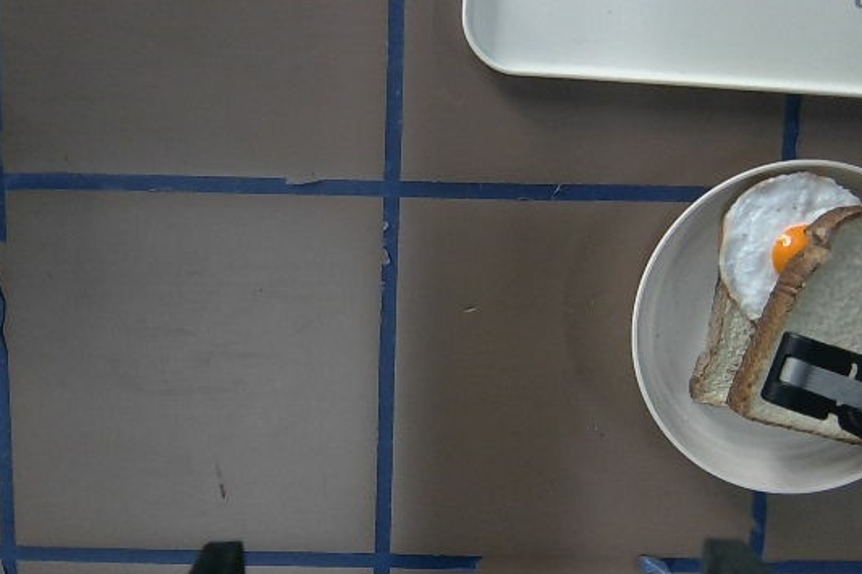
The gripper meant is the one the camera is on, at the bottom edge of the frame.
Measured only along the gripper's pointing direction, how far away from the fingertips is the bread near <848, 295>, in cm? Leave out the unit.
27.2
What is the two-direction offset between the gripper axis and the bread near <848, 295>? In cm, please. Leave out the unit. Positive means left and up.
-24.0, 2.6
